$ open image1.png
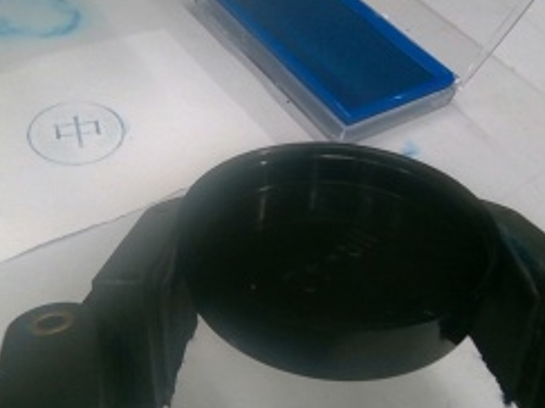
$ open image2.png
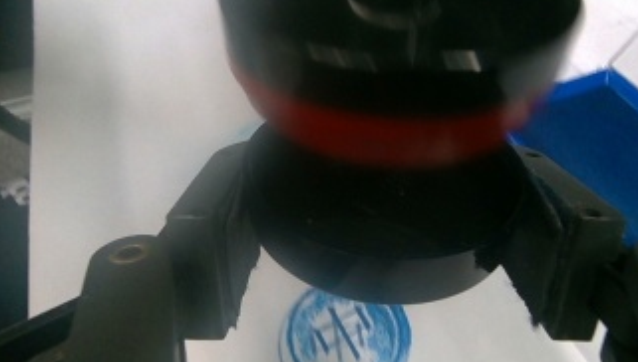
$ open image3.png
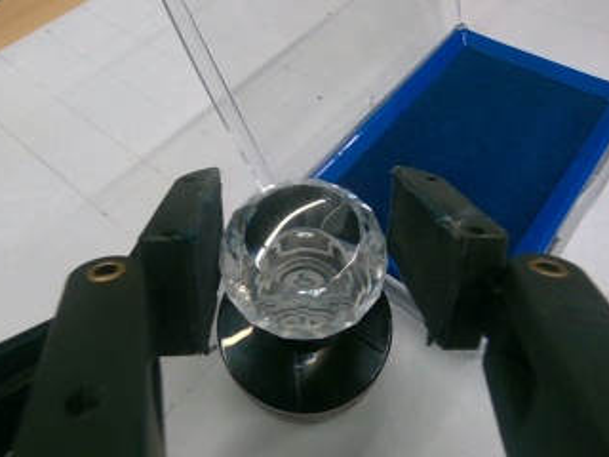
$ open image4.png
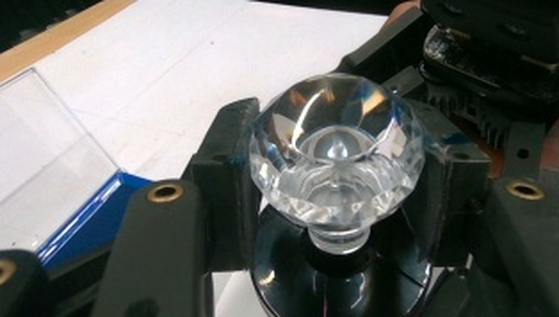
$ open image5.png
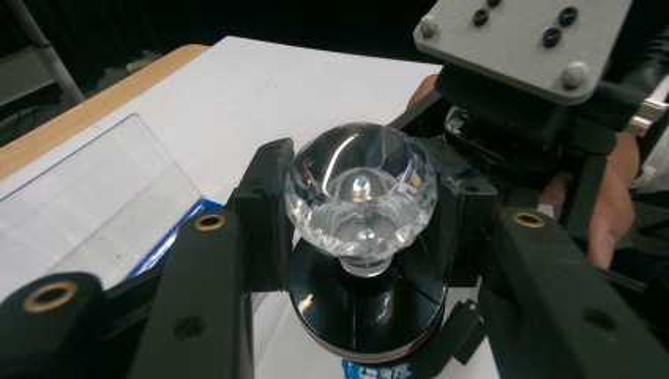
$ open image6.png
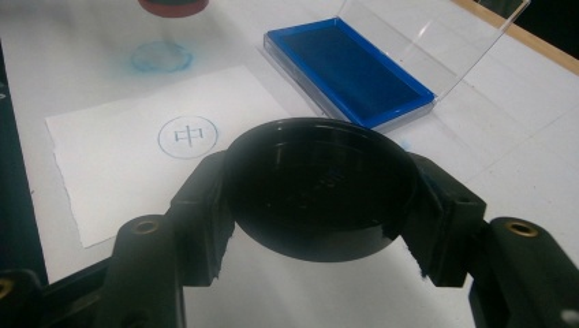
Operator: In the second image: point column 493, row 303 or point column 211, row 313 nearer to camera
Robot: Point column 211, row 313
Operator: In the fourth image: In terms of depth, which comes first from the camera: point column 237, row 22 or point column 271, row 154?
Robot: Point column 271, row 154
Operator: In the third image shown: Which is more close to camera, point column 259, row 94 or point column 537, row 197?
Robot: Point column 537, row 197
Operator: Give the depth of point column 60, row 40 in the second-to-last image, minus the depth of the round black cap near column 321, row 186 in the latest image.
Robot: 153.4 centimeters
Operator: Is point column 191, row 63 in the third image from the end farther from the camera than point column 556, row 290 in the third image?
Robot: Yes
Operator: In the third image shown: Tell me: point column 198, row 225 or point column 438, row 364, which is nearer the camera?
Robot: Point column 198, row 225
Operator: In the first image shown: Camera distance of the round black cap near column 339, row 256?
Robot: 8.5 centimeters
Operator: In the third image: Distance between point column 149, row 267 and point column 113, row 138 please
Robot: 14.6 centimeters
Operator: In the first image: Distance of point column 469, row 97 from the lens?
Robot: 28.5 centimeters
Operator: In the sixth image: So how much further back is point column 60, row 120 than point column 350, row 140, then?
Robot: 7.3 centimeters
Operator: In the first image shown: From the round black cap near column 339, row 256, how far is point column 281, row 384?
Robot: 8.9 centimeters
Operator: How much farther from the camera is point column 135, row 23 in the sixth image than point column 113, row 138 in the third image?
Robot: 7.6 centimeters
